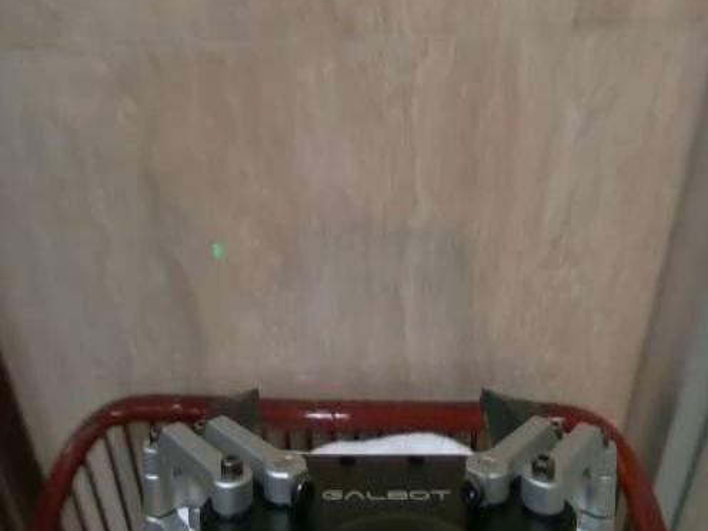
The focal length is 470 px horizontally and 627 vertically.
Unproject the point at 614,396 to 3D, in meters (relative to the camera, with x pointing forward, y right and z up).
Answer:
(0.349, 0.195, -0.073)

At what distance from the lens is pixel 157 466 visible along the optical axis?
5.92 inches

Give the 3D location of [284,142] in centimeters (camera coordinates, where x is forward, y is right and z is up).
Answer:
(29.7, -4.5, 6.0)

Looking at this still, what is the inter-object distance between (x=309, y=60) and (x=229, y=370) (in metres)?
0.186

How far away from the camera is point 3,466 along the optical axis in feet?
1.199

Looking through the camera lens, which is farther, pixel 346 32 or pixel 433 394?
pixel 433 394

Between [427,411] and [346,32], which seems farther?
[427,411]

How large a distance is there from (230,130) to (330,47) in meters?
0.075

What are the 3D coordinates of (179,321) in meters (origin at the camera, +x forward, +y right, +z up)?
(0.342, -0.130, -0.031)

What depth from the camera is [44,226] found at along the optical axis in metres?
0.317

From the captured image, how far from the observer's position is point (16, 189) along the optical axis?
308mm

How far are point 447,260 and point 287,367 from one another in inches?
5.31

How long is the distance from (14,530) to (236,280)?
10.46 inches

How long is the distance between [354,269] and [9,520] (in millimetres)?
334

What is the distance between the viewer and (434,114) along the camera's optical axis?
0.291 m

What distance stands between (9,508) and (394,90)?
0.399 m

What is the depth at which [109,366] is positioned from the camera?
35.7 cm

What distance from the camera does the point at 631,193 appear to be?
12.01 inches

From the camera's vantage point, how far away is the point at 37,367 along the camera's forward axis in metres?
0.357

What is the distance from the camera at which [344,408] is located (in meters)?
0.360
